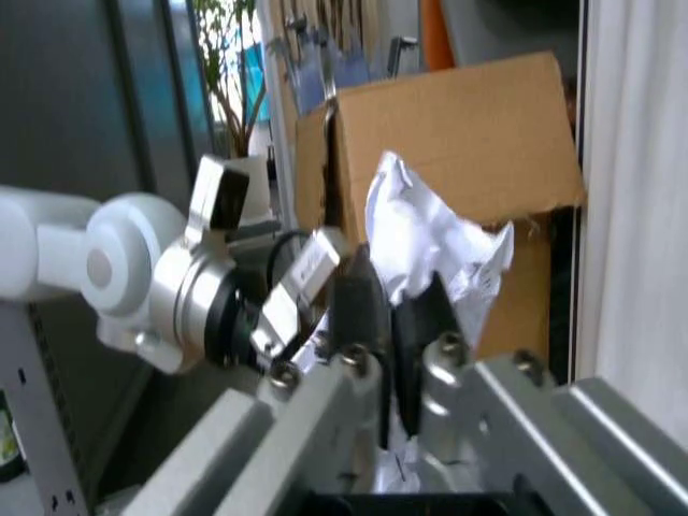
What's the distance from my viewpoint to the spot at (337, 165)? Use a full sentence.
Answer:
The distance between the camera and the spot at (337, 165) comes out to 49.2 centimetres.
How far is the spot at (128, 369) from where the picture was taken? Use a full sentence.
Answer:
Judging by eye, the spot at (128, 369) is 77.3 centimetres from the camera.
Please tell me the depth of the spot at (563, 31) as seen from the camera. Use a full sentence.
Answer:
From the lens, the spot at (563, 31) is about 74.9 centimetres away.
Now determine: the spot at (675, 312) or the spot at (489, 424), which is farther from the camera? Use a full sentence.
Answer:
For the spot at (675, 312) versus the spot at (489, 424), the deeper object is the spot at (675, 312).
